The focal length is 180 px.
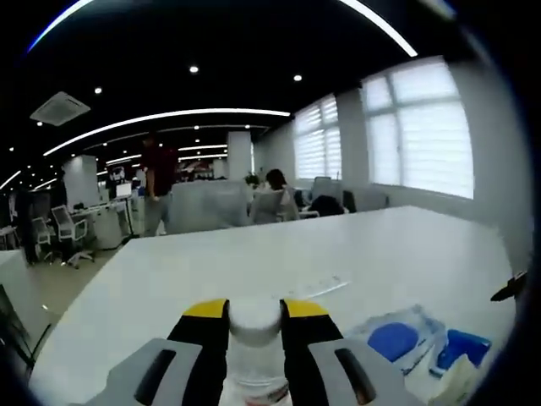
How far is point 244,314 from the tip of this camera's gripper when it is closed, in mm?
39

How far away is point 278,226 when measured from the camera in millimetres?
880

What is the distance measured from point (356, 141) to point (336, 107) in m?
0.792

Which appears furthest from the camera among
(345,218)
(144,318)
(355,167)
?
(355,167)

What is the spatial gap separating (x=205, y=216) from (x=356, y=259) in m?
0.790

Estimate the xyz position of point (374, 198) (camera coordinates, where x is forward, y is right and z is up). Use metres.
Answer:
(2.004, 1.453, 0.208)

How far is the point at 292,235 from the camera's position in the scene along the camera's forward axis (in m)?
0.736

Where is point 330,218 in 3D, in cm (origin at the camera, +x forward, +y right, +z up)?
(98.5, 39.0, -2.5)

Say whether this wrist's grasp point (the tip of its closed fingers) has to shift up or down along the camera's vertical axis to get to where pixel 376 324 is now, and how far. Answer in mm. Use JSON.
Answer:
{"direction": "down", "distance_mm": 140}

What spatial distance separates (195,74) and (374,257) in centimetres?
329.3

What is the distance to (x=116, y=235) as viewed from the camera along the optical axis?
7.572 ft

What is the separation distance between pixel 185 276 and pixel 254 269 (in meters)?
0.196

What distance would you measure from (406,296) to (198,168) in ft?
16.419

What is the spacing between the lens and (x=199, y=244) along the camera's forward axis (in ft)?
2.172

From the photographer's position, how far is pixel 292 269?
1.546 feet

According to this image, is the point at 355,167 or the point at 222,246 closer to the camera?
the point at 222,246

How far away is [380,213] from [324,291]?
0.976 metres

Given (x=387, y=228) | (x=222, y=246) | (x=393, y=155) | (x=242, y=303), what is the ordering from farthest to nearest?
(x=393, y=155) > (x=387, y=228) > (x=222, y=246) > (x=242, y=303)

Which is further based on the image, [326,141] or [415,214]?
[326,141]

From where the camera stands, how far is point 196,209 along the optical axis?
977 millimetres

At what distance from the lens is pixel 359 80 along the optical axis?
6.281 ft

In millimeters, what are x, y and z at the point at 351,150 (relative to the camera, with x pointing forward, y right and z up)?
(2462, 1387, 1000)

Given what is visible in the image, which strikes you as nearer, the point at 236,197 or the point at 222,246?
the point at 222,246

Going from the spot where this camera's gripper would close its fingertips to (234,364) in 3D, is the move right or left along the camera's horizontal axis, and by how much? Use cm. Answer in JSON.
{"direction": "left", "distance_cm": 4.0}

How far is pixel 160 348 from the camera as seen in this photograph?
47mm

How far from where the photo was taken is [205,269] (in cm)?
48.0

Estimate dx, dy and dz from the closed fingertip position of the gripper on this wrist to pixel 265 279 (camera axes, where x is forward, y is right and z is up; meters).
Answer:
(0.306, 0.006, -0.113)
